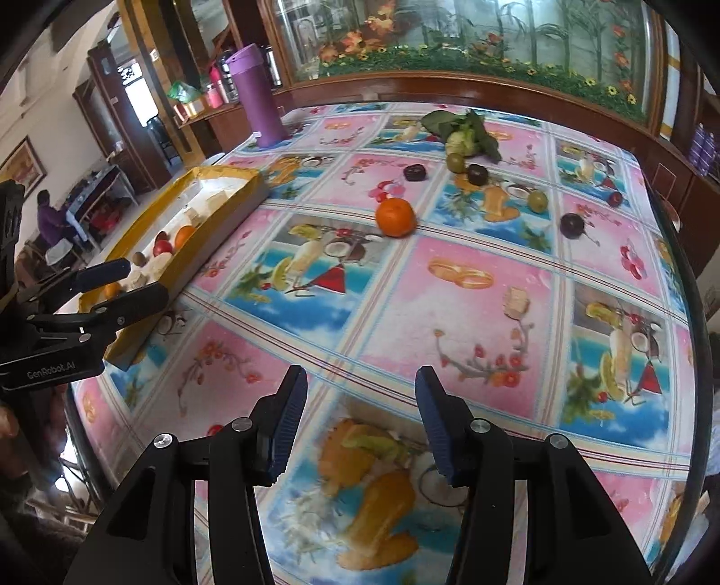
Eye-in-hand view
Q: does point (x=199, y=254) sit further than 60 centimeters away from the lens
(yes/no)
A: No
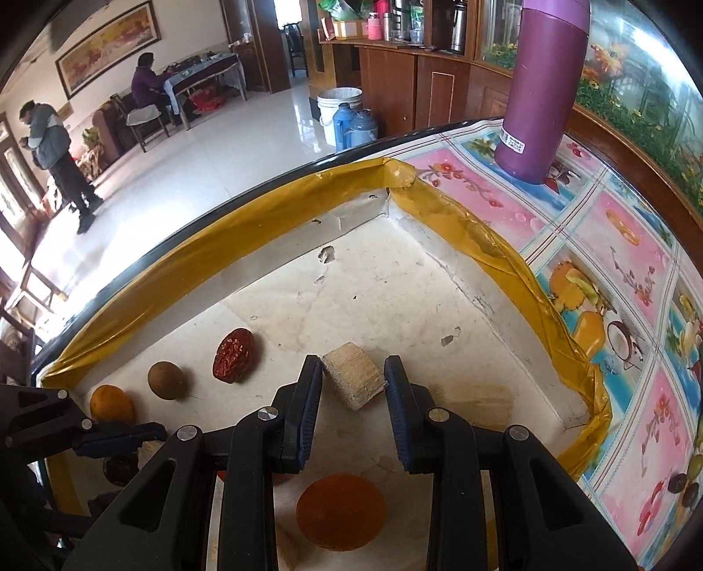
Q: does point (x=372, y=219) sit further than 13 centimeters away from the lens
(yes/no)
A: Yes
